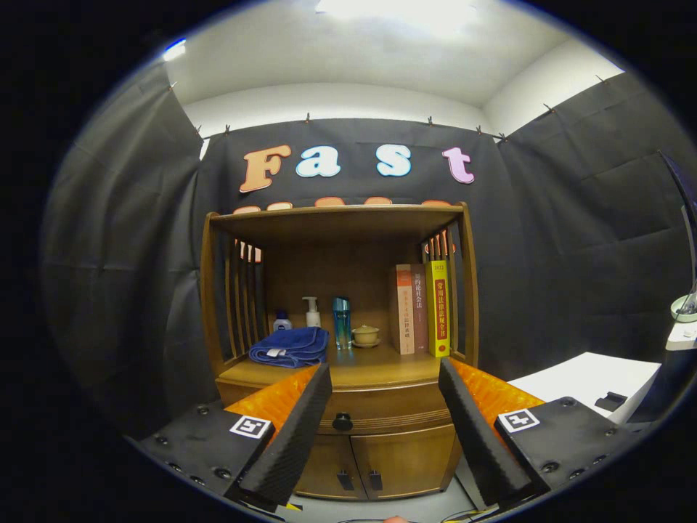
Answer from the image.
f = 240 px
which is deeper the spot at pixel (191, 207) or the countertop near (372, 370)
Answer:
The spot at pixel (191, 207)
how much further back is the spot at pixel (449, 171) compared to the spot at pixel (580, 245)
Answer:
47.9 centimetres
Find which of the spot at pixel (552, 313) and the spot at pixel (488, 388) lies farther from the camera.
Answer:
The spot at pixel (552, 313)
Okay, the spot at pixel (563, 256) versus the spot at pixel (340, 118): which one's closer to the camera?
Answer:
The spot at pixel (563, 256)
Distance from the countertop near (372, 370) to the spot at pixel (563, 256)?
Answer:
131.0 centimetres
